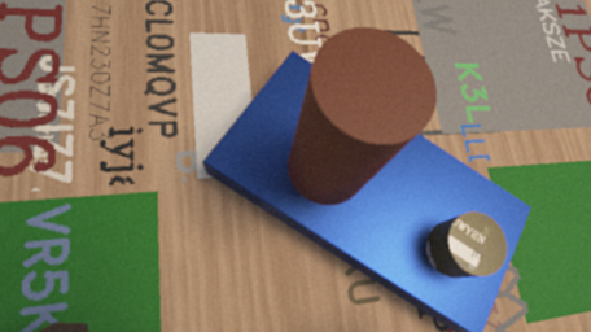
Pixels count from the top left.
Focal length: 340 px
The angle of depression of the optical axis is 69°.
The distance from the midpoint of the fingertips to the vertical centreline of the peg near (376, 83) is 2.5 in.
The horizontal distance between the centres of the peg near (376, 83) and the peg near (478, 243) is 2.3 in.
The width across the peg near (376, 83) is 1.2 in.
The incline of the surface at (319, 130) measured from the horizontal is 90°.
